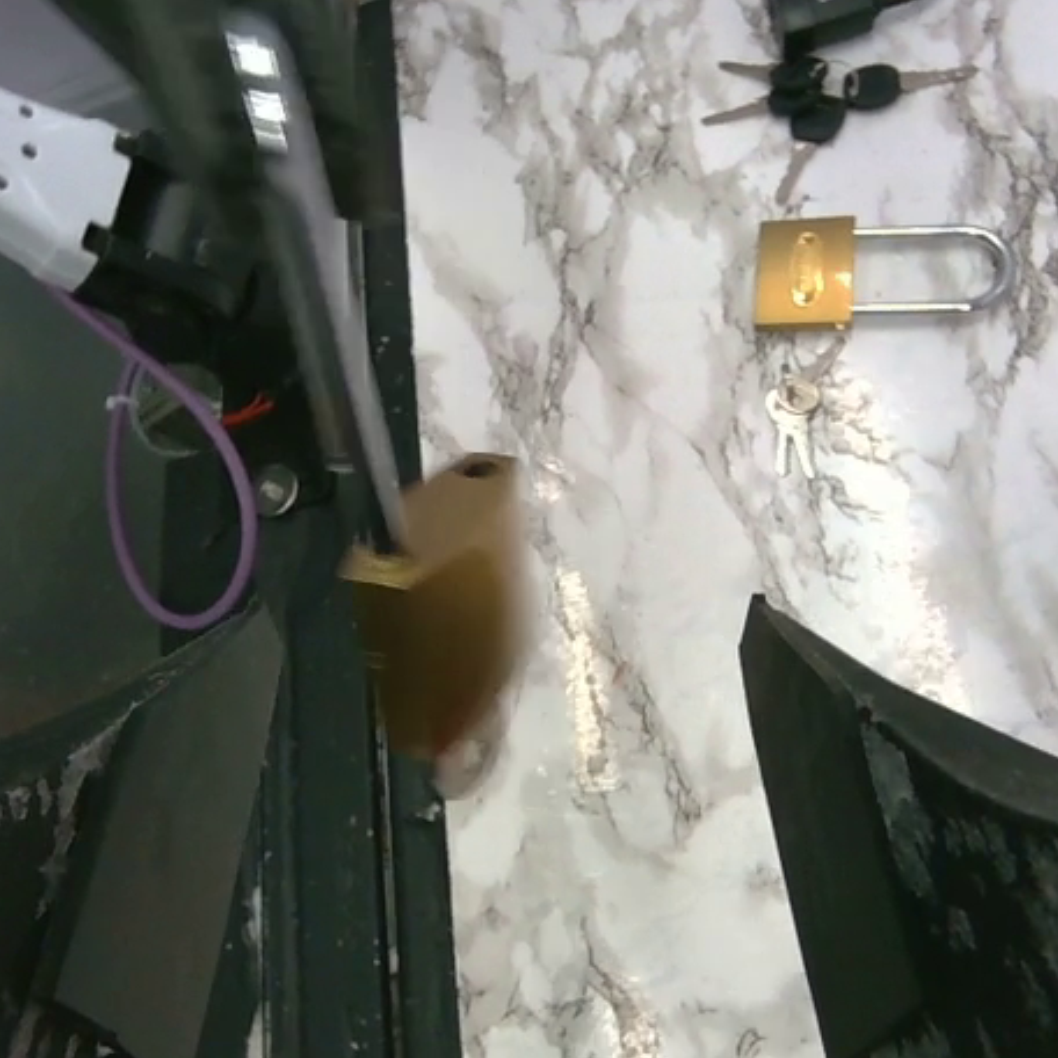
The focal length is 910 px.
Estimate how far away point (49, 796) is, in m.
0.08
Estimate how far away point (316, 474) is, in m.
0.50
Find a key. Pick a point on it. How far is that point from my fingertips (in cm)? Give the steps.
Where the fingertips would meet: pixel (507, 633), depth ≈ 14.9 cm
Key: pixel (871, 89), depth ≈ 45.8 cm
Forward = object depth − fingertip depth = 45.8 − 14.9 = 30.9 cm
Right of the fingertips ≈ 17.2 cm
Down from the fingertips ≈ -23.5 cm
Straight-line distance = √(forward² + right² + down²) = √(30.9² + 17.2² + (-23.5)²) = 42.5 cm
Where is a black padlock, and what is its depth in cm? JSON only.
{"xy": [824, 3], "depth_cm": 46.0}
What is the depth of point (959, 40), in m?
0.46
